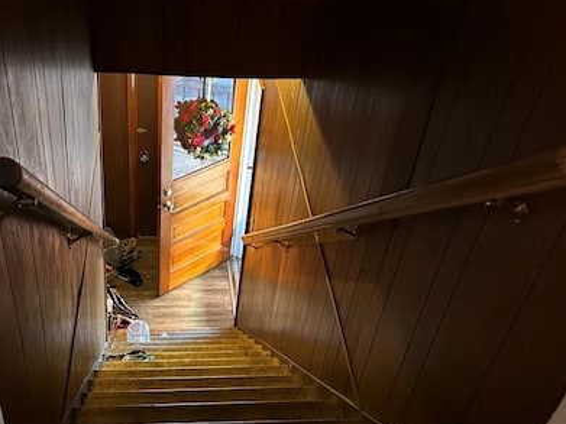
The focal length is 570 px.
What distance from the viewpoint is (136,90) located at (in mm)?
4851

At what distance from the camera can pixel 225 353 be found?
3.71m

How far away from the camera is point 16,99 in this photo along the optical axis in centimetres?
125

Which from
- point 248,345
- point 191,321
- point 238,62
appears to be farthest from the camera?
point 191,321

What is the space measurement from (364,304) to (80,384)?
51.1 inches

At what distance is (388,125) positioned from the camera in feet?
5.88

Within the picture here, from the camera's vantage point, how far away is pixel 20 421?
1.24 m

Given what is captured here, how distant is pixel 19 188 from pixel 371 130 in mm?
1210

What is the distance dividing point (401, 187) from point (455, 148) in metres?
0.31

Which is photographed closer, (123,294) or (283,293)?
(283,293)

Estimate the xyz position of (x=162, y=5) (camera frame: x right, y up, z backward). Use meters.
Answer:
(-0.56, 0.96, -2.67)

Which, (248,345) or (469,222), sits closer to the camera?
(469,222)

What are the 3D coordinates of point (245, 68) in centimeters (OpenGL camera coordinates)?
(-19, 72, -289)

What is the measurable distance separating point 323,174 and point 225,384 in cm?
112

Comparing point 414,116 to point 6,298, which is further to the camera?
point 414,116

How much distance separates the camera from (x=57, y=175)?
1.82 m

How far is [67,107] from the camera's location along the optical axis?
1996 millimetres

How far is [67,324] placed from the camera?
2.04 metres

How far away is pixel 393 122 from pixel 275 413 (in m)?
1.15

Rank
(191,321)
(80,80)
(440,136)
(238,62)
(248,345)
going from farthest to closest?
(191,321) > (248,345) > (238,62) > (80,80) > (440,136)

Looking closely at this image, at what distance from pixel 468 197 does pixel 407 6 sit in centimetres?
80

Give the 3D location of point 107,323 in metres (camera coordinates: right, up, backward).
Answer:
(-1.29, -0.82, -4.03)

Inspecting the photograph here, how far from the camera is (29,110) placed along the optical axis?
1.39 meters
